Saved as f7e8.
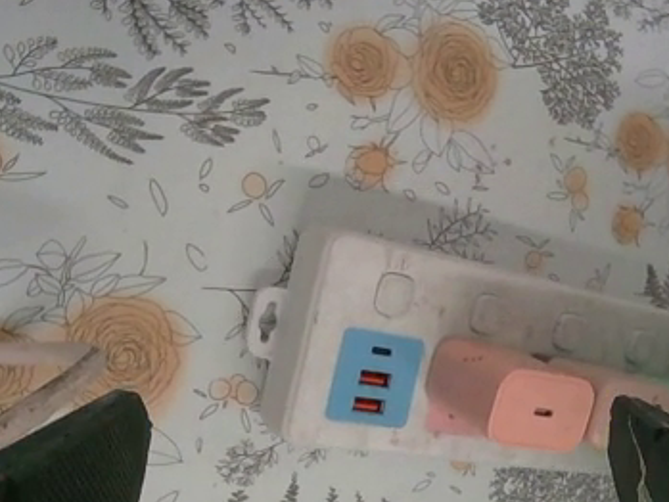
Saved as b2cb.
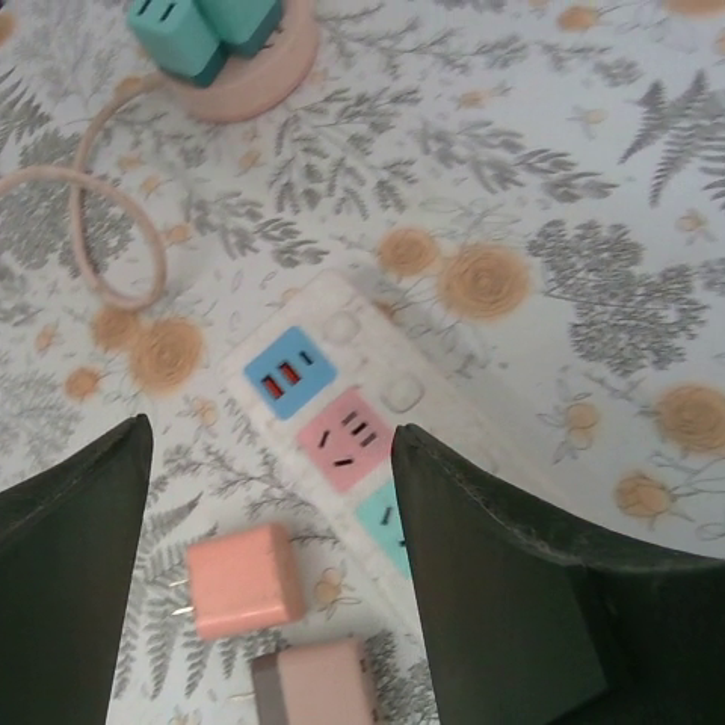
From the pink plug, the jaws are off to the right as seen in the photo.
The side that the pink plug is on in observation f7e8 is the right.
